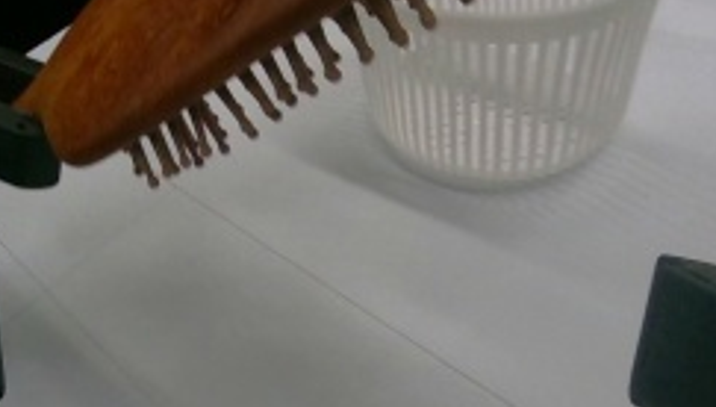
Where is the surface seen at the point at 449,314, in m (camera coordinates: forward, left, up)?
(0.279, -0.037, -0.047)

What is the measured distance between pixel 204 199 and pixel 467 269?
149mm

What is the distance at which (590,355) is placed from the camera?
25.7 cm

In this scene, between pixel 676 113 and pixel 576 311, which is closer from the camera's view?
pixel 576 311

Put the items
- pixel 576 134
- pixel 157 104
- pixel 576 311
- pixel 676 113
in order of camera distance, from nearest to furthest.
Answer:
pixel 157 104, pixel 576 311, pixel 576 134, pixel 676 113

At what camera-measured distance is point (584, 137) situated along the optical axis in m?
0.310

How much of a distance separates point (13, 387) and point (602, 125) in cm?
30.0

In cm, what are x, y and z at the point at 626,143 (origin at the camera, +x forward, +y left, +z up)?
(33.4, -12.6, 2.8)

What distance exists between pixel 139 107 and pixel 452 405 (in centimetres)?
16.5

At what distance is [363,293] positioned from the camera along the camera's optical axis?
0.959 feet

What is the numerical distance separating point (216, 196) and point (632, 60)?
20.9cm

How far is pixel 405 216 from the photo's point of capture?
1.053ft

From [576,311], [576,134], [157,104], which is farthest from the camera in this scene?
[576,134]

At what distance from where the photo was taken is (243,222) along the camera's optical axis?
0.336 m

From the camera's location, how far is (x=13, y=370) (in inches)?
11.30

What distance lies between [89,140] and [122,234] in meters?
0.196

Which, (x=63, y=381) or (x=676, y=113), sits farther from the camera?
(x=676, y=113)

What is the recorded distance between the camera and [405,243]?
0.310m

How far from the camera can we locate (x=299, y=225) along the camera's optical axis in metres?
0.328

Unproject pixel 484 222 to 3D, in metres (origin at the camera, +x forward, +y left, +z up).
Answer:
(0.312, -0.057, -0.009)

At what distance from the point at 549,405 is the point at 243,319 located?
0.434 feet

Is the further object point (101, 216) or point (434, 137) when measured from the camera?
point (101, 216)

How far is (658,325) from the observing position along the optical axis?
3.73 inches
